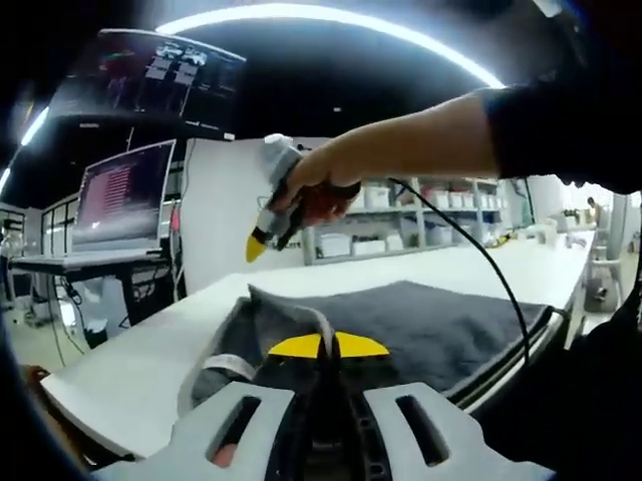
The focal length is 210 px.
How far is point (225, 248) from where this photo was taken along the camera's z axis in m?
2.655

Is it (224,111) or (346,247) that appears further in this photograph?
(346,247)

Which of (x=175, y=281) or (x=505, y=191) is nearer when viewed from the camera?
(x=175, y=281)

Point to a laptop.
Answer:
[120,194]

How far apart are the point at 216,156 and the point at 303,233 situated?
174.5 cm

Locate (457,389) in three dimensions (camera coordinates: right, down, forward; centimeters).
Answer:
(8.7, 9.7, 9.2)

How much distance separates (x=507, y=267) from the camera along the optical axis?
0.420 meters

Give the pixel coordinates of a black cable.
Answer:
(506,286)

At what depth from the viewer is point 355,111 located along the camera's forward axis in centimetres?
265.4

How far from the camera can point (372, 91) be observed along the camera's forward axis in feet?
7.451

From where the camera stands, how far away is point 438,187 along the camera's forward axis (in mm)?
3541

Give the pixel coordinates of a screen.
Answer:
[149, 75]

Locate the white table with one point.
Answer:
[130,362]

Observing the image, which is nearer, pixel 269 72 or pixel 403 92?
pixel 269 72

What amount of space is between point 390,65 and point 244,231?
2872mm

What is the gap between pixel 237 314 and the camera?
282 mm

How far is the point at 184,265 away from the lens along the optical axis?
2399mm

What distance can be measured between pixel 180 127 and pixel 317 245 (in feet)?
7.772

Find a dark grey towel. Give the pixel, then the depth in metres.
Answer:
(420, 327), 0.211 metres

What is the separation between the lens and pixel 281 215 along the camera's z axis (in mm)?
302

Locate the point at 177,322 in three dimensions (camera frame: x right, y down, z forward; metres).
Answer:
(-0.253, 0.141, 0.281)

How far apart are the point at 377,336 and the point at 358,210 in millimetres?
2341
